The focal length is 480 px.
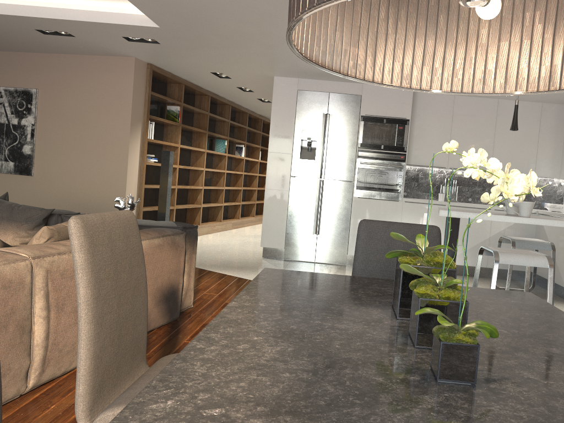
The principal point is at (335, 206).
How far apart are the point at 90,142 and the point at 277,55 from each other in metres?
2.83

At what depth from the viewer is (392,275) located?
212 centimetres

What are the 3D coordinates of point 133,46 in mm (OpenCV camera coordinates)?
(-2353, -1870, 5657)

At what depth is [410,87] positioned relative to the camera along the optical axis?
1.45m

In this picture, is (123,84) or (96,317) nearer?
(96,317)

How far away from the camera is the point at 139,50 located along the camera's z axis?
582cm

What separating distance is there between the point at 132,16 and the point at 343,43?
451 cm

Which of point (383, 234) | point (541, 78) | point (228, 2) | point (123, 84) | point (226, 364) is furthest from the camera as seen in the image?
point (123, 84)

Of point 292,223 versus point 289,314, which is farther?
point 292,223

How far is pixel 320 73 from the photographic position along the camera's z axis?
6194 mm

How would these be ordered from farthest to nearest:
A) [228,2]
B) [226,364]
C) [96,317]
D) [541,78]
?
[228,2]
[96,317]
[541,78]
[226,364]

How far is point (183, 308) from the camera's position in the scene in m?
3.74

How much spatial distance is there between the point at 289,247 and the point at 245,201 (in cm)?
428

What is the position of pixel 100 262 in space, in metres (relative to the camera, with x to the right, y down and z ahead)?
(-0.65, 0.16, 1.34)

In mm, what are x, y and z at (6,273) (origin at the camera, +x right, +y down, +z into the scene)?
(-1398, 284, 2063)

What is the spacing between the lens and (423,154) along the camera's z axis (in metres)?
6.86

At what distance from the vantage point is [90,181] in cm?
638

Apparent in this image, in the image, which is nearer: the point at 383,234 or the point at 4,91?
the point at 383,234

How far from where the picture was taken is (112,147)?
6.30 meters

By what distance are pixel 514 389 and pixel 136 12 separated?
518cm

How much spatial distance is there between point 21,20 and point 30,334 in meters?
4.15

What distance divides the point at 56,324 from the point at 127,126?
444 cm

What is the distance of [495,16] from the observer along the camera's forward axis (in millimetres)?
830
